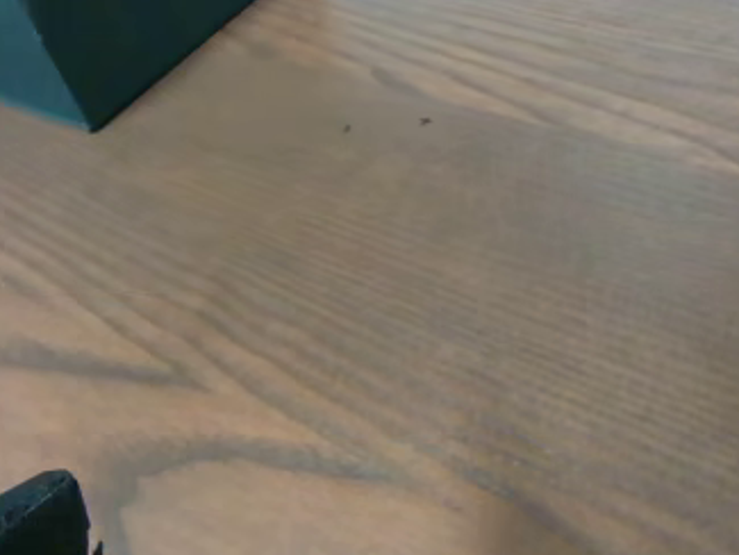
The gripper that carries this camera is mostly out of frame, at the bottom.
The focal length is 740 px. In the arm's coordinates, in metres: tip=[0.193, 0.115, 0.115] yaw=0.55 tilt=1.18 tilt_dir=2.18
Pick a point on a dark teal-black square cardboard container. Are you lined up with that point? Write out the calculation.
Dark teal-black square cardboard container: at (60, 3)
Going straight down, the gripper lands: below the picture
Gap right in the picture: about -0.183 m
Gap up in the picture: about 0.276 m
Picture right, in the arm's axes = (cos(yaw), sin(yaw)) = (cos(0.55), sin(0.55)) = (0.853, 0.523)
Picture up, in the arm's axes = (-sin(yaw), cos(yaw)) = (-0.523, 0.853)
Move = gap right * picture right + gap up * picture up = -0.183 * (0.853, 0.523) + 0.276 * (-0.523, 0.853) = (-0.300, 0.140) m
New position = tip + move = (0.193, 0.115) + (-0.300, 0.140) = (-0.107, 0.255) m
Distance to move = sqrt((-0.300)^2 + 0.140^2) = 0.331 m
Lined up (within 0.02 m)? 0.331 >= 0.02, so no
